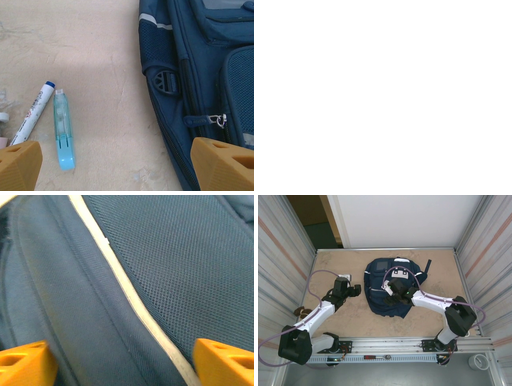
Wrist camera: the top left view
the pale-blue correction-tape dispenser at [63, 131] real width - 18 mm
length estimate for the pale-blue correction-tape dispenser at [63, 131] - 99 mm
